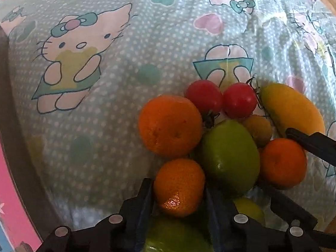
open gripper how much for the small tangerine @ (179, 186)? Report lengths in metres.
=> 0.030 m
From the camera, how far is the tomatoes @ (204, 96)? Report lengths in metres.
=> 0.133 m
If you measured straight from the bedsheet @ (154, 22) to the tomatoes @ (204, 96) with a ruler, what would you get? Report lengths in metres.
=> 0.094 m
